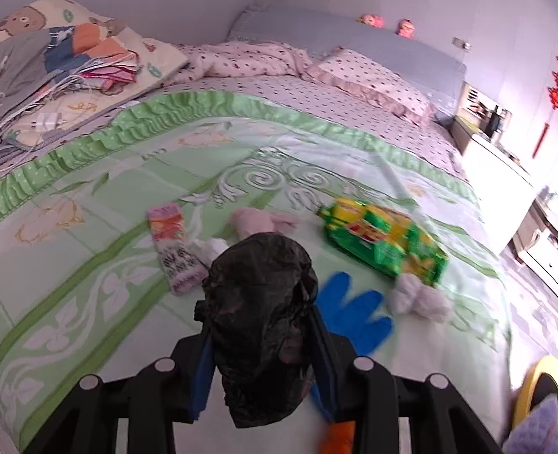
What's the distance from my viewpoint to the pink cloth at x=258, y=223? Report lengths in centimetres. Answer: Its depth is about 28.5 centimetres.
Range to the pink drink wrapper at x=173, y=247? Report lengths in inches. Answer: The pink drink wrapper at x=173, y=247 sits about 10.5 inches away.
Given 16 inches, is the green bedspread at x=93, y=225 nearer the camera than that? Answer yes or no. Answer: yes
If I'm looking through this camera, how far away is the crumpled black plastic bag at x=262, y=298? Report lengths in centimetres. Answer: I'd say 9.1 centimetres.
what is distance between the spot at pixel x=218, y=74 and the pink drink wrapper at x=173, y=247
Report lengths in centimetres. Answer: About 113.5 centimetres, straight-line.
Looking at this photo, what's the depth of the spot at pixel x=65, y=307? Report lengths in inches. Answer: Roughly 7.1 inches.
